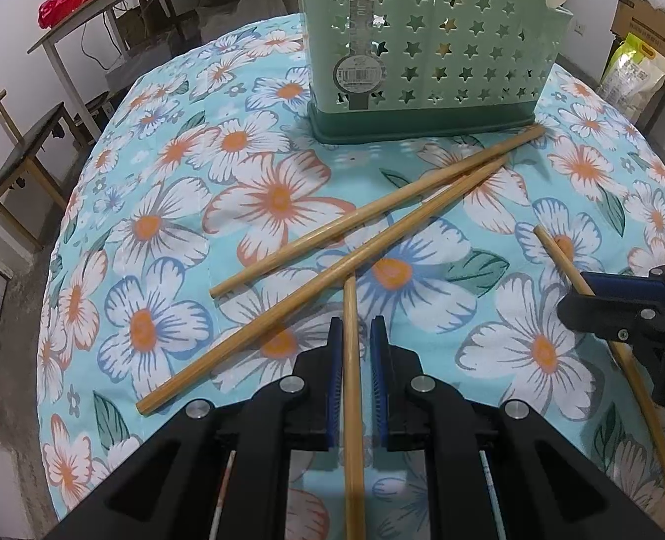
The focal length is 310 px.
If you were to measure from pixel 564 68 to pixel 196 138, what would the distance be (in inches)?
85.22

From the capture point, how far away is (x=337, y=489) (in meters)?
0.091

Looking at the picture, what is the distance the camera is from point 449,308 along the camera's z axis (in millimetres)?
119

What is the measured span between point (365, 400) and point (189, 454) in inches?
2.76

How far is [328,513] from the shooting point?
86 mm

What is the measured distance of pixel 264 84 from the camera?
20.8 cm

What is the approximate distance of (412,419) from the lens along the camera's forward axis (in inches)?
2.74

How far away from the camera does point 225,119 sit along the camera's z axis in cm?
19.0

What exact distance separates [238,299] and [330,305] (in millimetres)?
41

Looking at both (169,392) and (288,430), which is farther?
(169,392)

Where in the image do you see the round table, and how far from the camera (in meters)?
(107, 333), 0.123 meters

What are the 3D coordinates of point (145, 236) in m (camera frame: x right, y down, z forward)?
(-0.101, -0.016, 0.141)

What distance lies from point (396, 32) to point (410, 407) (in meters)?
0.162

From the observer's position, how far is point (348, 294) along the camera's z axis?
123mm

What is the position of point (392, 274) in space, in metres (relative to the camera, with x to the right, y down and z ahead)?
(0.025, 0.002, 0.128)

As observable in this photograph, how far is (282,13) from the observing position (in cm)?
100.8

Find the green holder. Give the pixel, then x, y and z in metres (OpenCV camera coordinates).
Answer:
[425,36], at (0.046, -0.120, 0.118)

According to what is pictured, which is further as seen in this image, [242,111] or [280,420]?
[242,111]

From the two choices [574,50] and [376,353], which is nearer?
[376,353]
